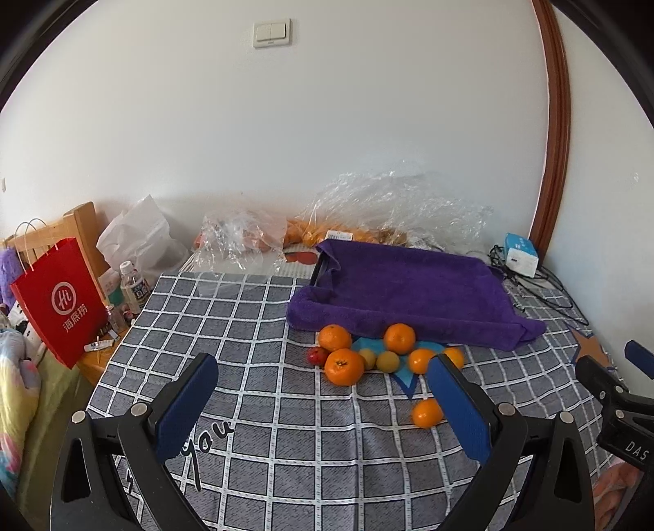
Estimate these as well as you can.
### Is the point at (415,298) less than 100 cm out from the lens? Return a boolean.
true

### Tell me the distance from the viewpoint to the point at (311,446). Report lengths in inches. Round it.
roughly 8 in

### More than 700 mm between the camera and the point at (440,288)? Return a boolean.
false

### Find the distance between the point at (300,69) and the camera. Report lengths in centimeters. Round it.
roughly 41 cm

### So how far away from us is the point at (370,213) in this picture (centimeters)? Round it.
roughly 55 cm

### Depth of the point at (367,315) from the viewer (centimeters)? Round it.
roughly 32 cm

